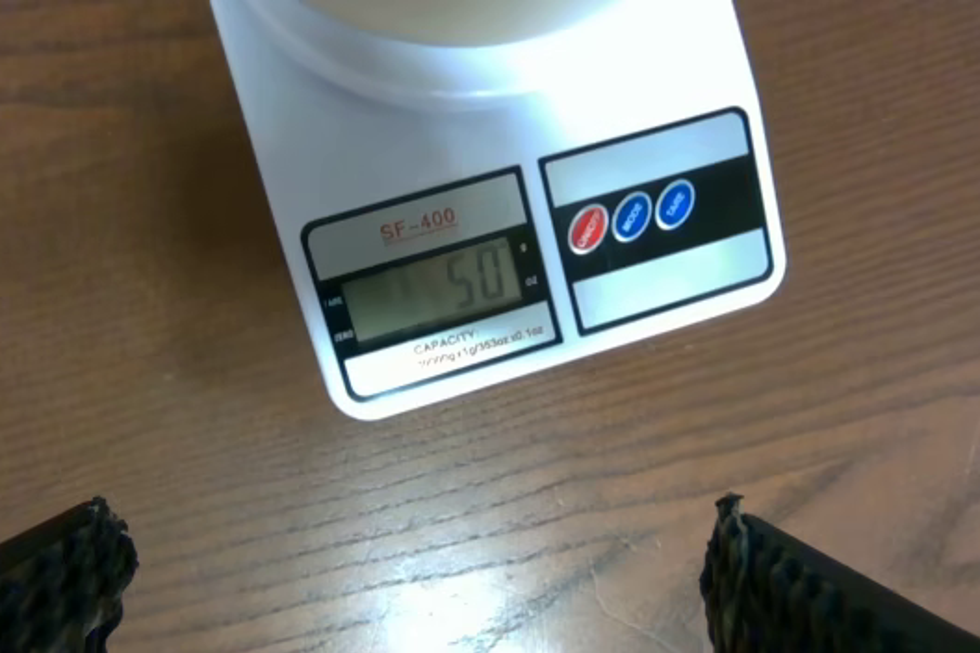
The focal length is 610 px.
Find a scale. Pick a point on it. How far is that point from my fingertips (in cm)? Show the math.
Where the fingertips would meet: at (415, 548), depth: about 9.5 cm
Scale: at (518, 186), depth: about 17.7 cm
Forward = object depth - fingertip depth = 17.7 - 9.5 = 8.2 cm
Right of the fingertips: about 2.9 cm
Down from the fingertips: about -7.8 cm
Straight-line distance = sqrt(forward^2 + right^2 + down^2) = sqrt(8.2^2 + 2.9^2 + (-7.8)^2) = 11.7 cm
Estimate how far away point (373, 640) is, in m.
0.20
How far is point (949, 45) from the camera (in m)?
0.21
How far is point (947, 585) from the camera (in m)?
0.21
